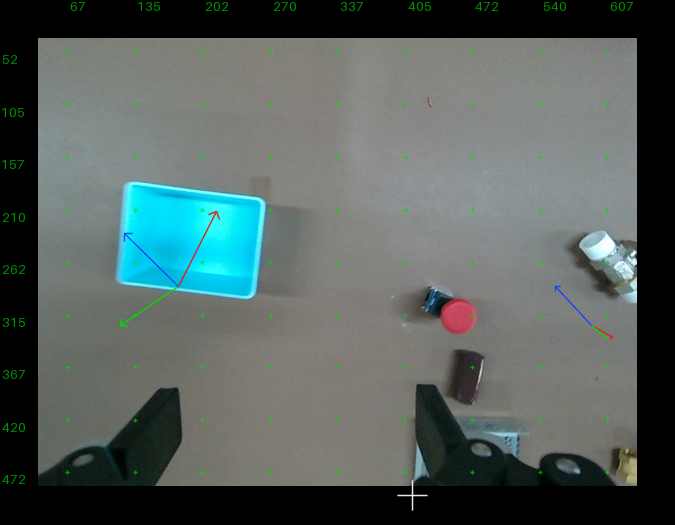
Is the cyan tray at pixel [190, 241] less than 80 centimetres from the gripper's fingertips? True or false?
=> True.
